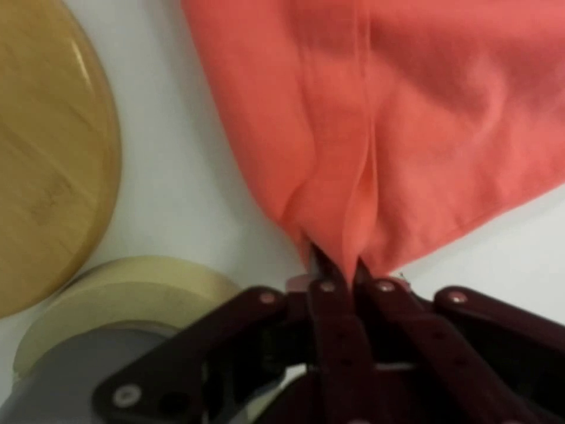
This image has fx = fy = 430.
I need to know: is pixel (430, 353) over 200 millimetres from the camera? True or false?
false
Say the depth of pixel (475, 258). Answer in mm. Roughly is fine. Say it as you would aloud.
one hundred ninety-five millimetres
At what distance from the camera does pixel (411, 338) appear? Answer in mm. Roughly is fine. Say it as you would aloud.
ninety-nine millimetres
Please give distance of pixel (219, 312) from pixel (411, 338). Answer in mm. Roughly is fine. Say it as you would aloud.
forty-seven millimetres
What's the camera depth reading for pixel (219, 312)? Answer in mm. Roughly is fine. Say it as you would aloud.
one hundred thirteen millimetres
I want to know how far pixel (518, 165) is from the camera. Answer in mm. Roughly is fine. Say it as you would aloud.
one hundred seventy-two millimetres
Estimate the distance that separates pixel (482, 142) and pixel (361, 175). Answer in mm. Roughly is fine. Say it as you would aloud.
forty-eight millimetres
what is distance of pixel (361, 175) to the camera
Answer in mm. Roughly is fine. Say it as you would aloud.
one hundred sixty-three millimetres
